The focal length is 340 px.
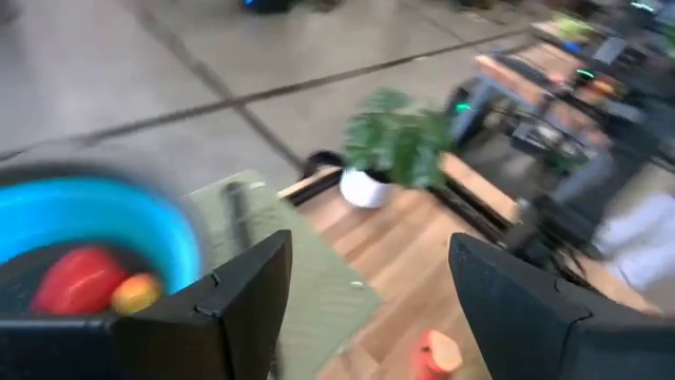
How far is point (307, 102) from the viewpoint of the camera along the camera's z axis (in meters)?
2.772

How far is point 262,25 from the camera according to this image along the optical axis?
361.0cm

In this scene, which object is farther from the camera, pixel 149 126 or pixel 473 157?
pixel 473 157

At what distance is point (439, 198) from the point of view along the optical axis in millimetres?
770

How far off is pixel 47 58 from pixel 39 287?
2775 mm

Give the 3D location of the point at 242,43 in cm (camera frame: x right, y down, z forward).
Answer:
(-91.6, -140.0, 318.7)

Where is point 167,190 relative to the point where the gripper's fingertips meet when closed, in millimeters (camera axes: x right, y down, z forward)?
(-154, -21, 174)

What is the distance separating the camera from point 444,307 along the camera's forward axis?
56.9cm

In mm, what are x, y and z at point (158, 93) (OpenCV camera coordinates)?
(-1240, -683, 2323)

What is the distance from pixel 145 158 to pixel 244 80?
1163 mm

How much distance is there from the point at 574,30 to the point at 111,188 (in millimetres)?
2207

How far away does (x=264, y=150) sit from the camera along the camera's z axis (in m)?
2.204

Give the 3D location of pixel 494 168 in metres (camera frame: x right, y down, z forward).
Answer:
(1.083, -0.173, 2.382)

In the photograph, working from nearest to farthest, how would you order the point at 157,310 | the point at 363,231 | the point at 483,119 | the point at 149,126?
the point at 157,310 < the point at 363,231 < the point at 149,126 < the point at 483,119

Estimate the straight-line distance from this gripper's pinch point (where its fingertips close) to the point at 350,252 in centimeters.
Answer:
49.2

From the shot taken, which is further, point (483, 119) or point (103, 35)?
point (103, 35)

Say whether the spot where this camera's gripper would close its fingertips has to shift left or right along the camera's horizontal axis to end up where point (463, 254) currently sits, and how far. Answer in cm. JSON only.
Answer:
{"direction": "right", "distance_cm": 2.4}

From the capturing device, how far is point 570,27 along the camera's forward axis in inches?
69.75

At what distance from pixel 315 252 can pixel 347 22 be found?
4.611 m

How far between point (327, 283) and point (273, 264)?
11.31 inches

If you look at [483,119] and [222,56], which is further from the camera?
[222,56]

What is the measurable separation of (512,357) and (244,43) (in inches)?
140.52

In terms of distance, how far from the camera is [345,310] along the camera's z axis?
1.131 feet

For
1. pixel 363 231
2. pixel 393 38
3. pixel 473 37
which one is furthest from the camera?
pixel 473 37

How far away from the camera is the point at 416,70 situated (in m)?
3.848

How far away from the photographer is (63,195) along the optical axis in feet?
0.907

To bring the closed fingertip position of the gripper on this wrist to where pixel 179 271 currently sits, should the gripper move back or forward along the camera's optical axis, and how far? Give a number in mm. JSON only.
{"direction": "forward", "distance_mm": 163}
